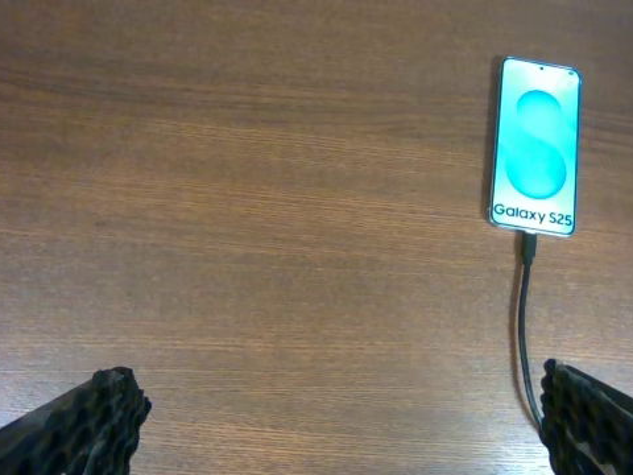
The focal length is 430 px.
does the tool need to go right to center on the phone Yes
By how much should the gripper move forward to bring its tips level with the phone (cm)? Roughly is fine. Approximately 28 centimeters
